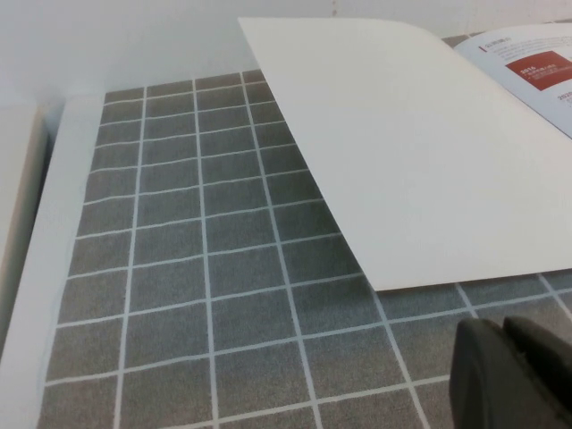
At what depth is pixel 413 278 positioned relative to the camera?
11.39 inches

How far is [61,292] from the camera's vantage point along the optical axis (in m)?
0.366

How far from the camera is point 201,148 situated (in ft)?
1.609

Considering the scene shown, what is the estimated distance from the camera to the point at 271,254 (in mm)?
371

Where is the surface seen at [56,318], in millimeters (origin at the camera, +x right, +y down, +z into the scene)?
(-144, 62, 348)

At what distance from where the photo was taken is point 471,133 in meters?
0.400

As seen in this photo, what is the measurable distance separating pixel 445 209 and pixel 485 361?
25.6cm

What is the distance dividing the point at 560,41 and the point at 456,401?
1.709 ft

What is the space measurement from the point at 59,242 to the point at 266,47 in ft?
0.727

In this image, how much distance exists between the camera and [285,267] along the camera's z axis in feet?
1.179

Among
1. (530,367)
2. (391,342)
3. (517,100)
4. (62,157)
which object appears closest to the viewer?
(530,367)

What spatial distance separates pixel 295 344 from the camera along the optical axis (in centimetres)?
31.0

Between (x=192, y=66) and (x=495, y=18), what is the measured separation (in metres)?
0.353

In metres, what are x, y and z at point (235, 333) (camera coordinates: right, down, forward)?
(-0.028, 0.067, 0.321)

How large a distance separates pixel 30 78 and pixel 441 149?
43.6cm

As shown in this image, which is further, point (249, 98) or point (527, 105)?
point (249, 98)

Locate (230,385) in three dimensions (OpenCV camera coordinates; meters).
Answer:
(-0.028, 0.089, 0.293)

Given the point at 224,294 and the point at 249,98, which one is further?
the point at 249,98

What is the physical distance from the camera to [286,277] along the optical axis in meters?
0.353

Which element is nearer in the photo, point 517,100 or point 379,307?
point 379,307

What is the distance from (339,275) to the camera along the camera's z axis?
0.349 metres

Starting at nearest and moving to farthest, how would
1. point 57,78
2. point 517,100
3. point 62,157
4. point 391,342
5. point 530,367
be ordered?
point 530,367 → point 391,342 → point 517,100 → point 62,157 → point 57,78

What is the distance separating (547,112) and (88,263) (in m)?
0.359
